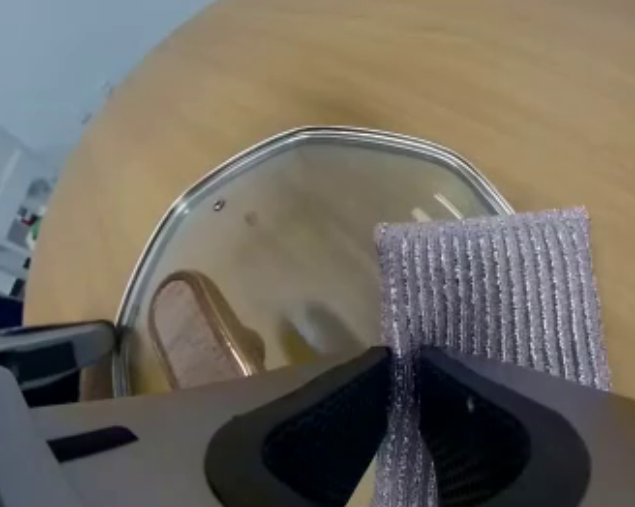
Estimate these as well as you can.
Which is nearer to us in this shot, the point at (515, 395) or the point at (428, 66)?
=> the point at (515, 395)
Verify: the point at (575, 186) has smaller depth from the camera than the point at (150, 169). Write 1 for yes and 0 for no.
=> 1
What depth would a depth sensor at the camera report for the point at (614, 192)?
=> ~0.113 meters
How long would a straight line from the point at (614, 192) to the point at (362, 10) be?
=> ~0.329 meters
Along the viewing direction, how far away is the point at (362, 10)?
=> ~0.273 meters
